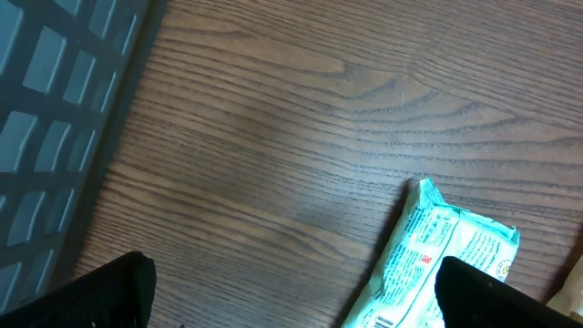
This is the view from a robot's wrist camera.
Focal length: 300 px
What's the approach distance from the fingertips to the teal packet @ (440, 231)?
around 7.4 centimeters

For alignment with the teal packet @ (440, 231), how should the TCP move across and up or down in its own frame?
right 9.2 centimeters and down 4.5 centimeters

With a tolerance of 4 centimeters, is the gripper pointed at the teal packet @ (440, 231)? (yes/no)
no

